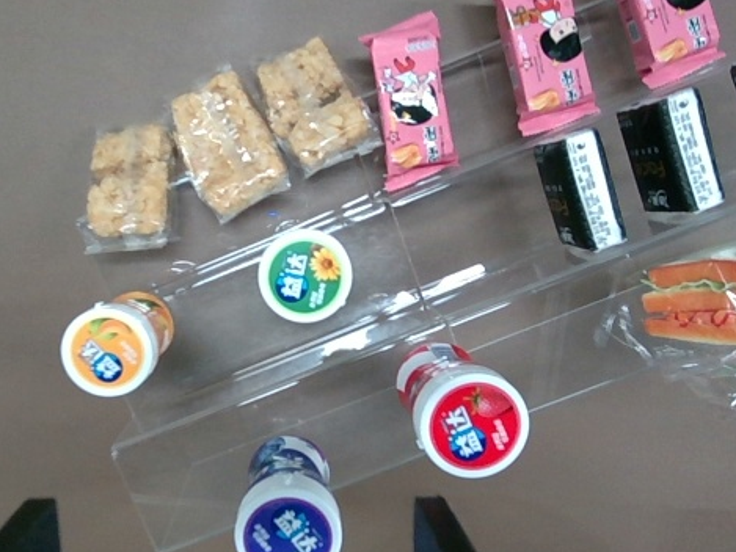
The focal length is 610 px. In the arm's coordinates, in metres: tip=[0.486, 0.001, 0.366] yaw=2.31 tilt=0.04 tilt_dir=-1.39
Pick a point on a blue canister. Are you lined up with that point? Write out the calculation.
Blue canister: pixel (289, 522)
Spot straight below the gripper: (286, 310)
Offset right in the picture ≈ 0.007 m
Offset up in the picture ≈ -0.077 m
Picture right, in the arm's axes = (cos(yaw), sin(yaw)) = (cos(2.31), sin(2.31)) = (-0.674, 0.739)
Picture up, in the arm's axes = (-sin(yaw), cos(yaw)) = (-0.739, -0.674)
Move = offset right × picture right + offset up × picture up = 0.007 × (-0.674, 0.739) + (-0.077) × (-0.739, -0.674) = (0.052, 0.057) m
Goal = tip + move = (0.486, 0.001) + (0.052, 0.057) = (0.538, 0.058) m
Length of the move = √(0.052² + 0.057²) = 0.077 m
Lined up (within 0.02 m)? 0.077 ≥ 0.02, so no
